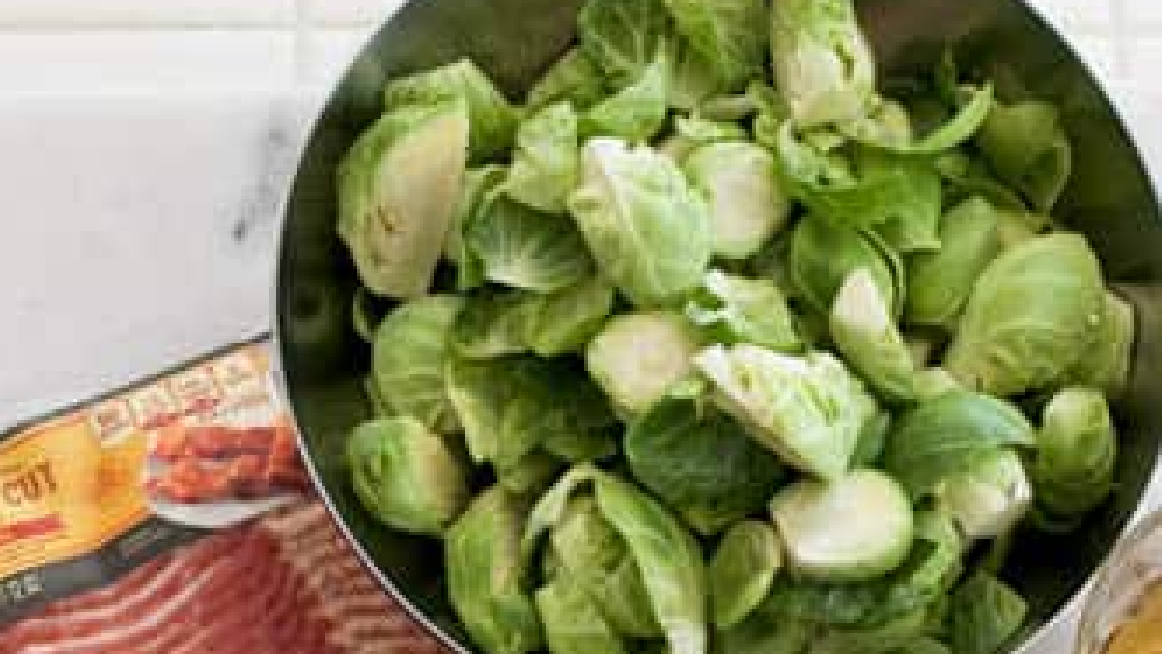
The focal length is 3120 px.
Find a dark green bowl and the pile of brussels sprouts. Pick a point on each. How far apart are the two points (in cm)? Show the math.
Dark green bowl: at (904, 33), depth ≈ 72.9 cm
Pile of brussels sprouts: at (726, 351), depth ≈ 66.6 cm
Gap in the image plane ≈ 9.1 cm
Depth gap = 72.9 − 66.6 = 6.3 cm
Total distance = √(gap in the image plane² + depth gap²) = √(9.1² + 6.3²) = 11.1 cm
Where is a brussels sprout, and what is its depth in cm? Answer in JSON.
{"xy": [404, 194], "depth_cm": 70.0}
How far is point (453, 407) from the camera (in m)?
0.705
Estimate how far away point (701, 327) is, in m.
0.675
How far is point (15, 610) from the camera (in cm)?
77.4
